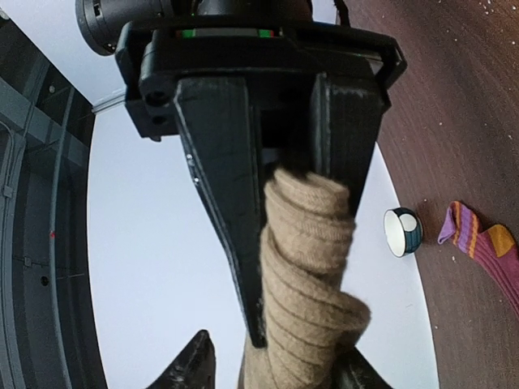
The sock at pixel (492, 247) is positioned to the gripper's right.
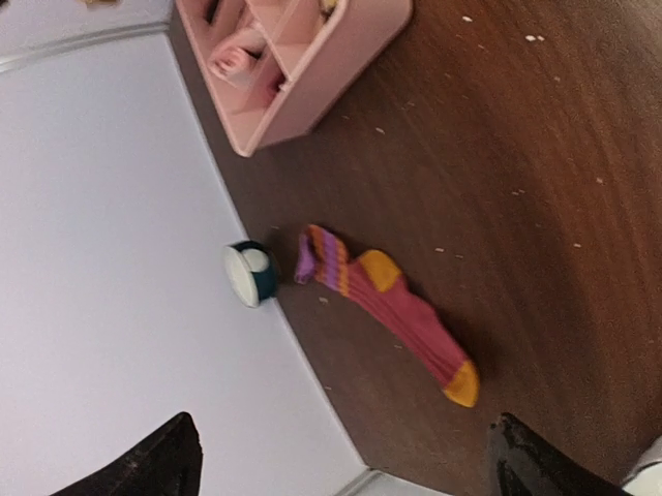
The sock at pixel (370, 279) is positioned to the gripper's right.
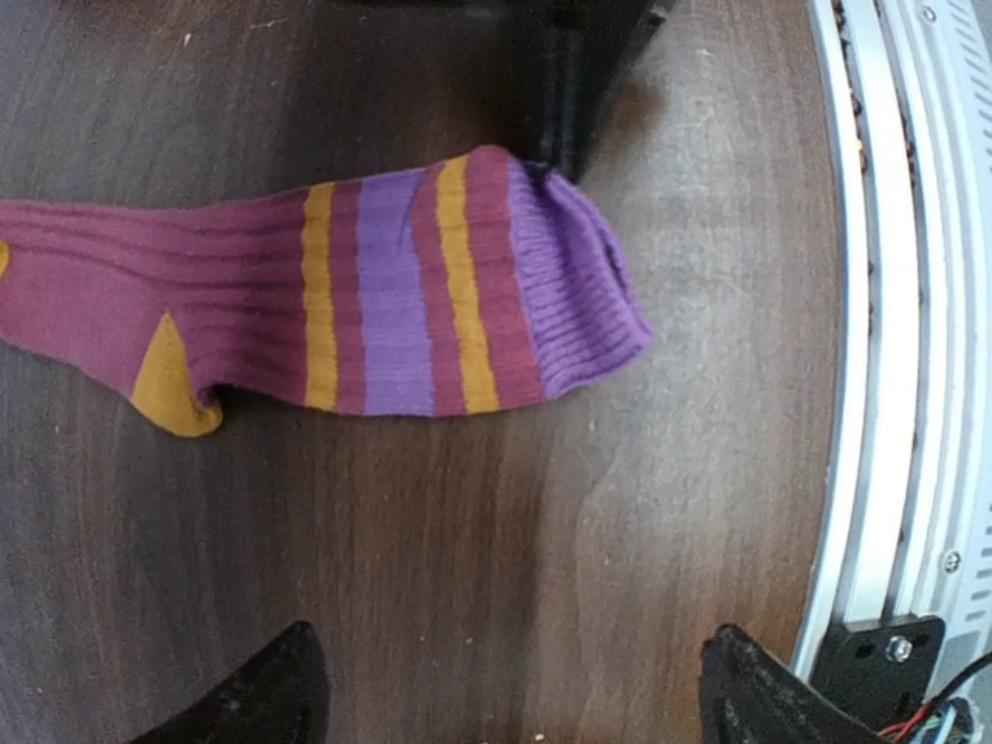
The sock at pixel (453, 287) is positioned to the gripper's left.
